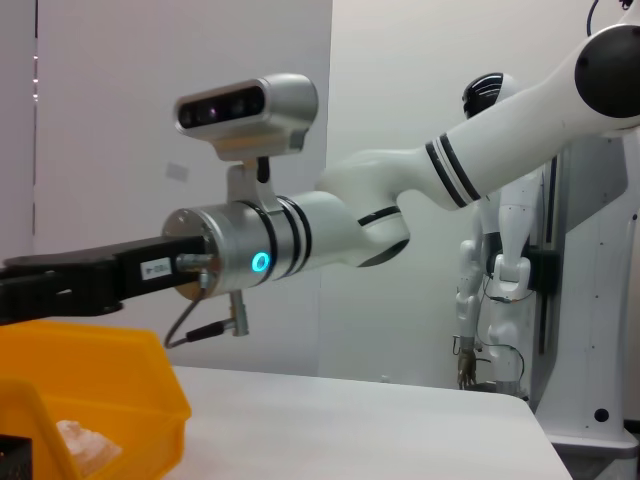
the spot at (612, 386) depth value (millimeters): 2037
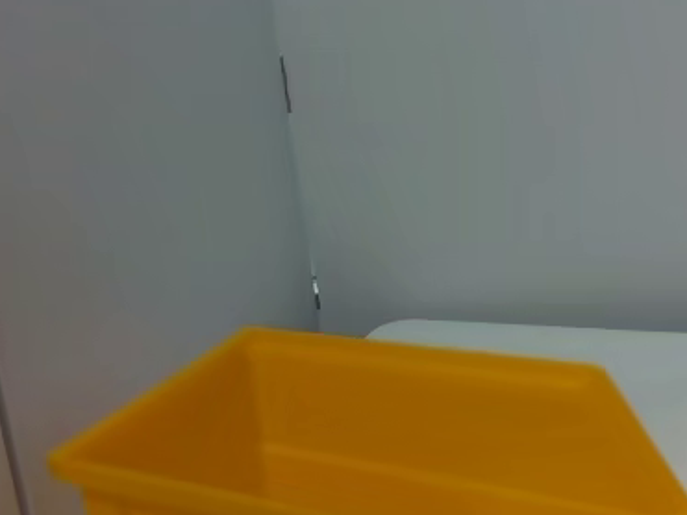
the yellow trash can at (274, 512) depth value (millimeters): 394
